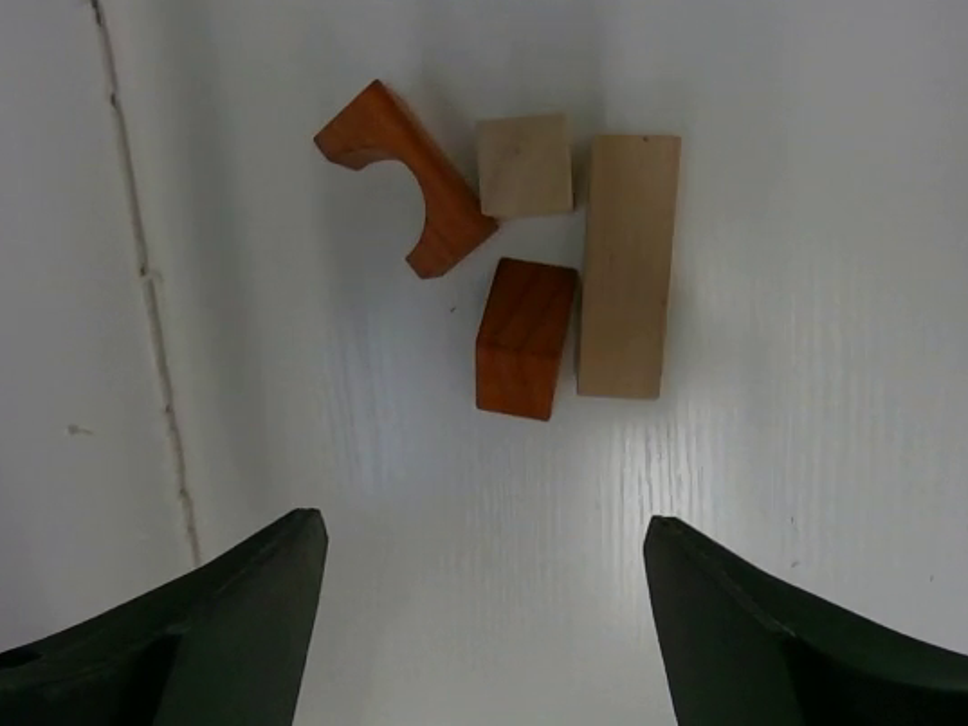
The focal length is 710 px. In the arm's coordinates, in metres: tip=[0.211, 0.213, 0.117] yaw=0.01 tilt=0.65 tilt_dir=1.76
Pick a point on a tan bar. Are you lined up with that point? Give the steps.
Tan bar: pixel (630, 262)
Going straight down, the gripper lands at: (526, 417)
Offset right in the picture ≈ 0.037 m
Offset up in the picture ≈ 0.058 m
Picture right, in the arm's axes = (cos(yaw), sin(yaw)) = (cos(0.01), sin(0.01)) = (1.000, 0.010)
Picture up, in the arm's axes = (-sin(yaw), cos(yaw)) = (-0.010, 1.000)
Move = offset right · picture right + offset up · picture up = 0.037 · (1.000, 0.010) + 0.058 · (-0.010, 1.000) = (0.036, 0.058) m
New position = tip + move = (0.211, 0.213) + (0.036, 0.058) = (0.247, 0.271) m
Distance to move = √(0.036² + 0.058²) = 0.068 m
Lined up (within 0.02 m)? 0.068 ≥ 0.02, so no
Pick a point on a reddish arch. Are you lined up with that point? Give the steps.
Reddish arch: pixel (442, 190)
Going straight down, the gripper lands at: (526, 417)
Offset right in the picture ≈ -0.025 m
Offset up in the picture ≈ 0.081 m
Picture right, in the arm's axes = (cos(yaw), sin(yaw)) = (cos(0.01), sin(0.01)) = (1.000, 0.010)
Picture up, in the arm's axes = (-sin(yaw), cos(yaw)) = (-0.010, 1.000)
Move = offset right · picture right + offset up · picture up = -0.025 · (1.000, 0.010) + 0.081 · (-0.010, 1.000) = (-0.026, 0.081) m
New position = tip + move = (0.211, 0.213) + (-0.026, 0.081) = (0.185, 0.294) m
Distance to move = √((-0.026)² + 0.081²) = 0.085 m
Lined up (within 0.02 m)? 0.085 ≥ 0.02, so no
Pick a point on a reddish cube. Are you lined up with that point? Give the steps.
Reddish cube: pixel (527, 335)
Going straight down, the gripper lands at: (526, 417)
Offset right in the picture ≈ 0.002 m
Offset up in the picture ≈ 0.033 m
Picture right, in the arm's axes = (cos(yaw), sin(yaw)) = (cos(0.01), sin(0.01)) = (1.000, 0.010)
Picture up, in the arm's axes = (-sin(yaw), cos(yaw)) = (-0.010, 1.000)
Move = offset right · picture right + offset up · picture up = 0.002 · (1.000, 0.010) + 0.033 · (-0.010, 1.000) = (0.002, 0.033) m
New position = tip + move = (0.211, 0.213) + (0.002, 0.033) = (0.213, 0.246) m
Distance to move = √(0.002² + 0.033²) = 0.033 m
Lined up (within 0.02 m)? 0.033 ≥ 0.02, so no
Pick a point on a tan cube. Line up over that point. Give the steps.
Tan cube: pixel (525, 164)
Going straight down, the gripper lands at: (526, 417)
Offset right in the picture ≈ 0.002 m
Offset up in the picture ≈ 0.088 m
Picture right, in the arm's axes = (cos(yaw), sin(yaw)) = (cos(0.01), sin(0.01)) = (1.000, 0.010)
Picture up, in the arm's axes = (-sin(yaw), cos(yaw)) = (-0.010, 1.000)
Move = offset right · picture right + offset up · picture up = 0.002 · (1.000, 0.010) + 0.088 · (-0.010, 1.000) = (0.001, 0.088) m
New position = tip + move = (0.211, 0.213) + (0.001, 0.088) = (0.212, 0.301) m
Distance to move = √(0.001² + 0.088²) = 0.088 m
Already lined up (within 0.02 m)? 0.088 ≥ 0.02, so no
